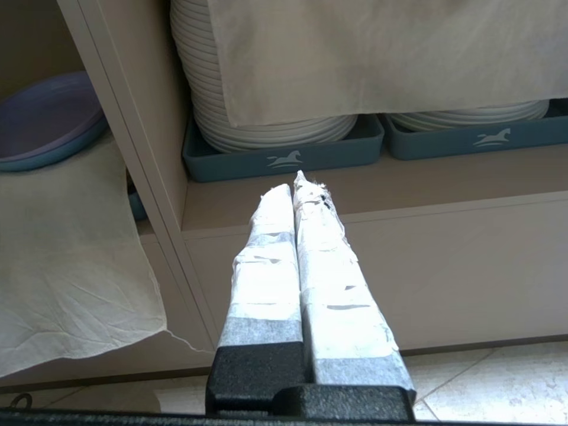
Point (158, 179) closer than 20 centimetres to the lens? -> nope
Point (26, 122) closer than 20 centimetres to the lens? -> nope
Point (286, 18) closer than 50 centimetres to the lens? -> yep
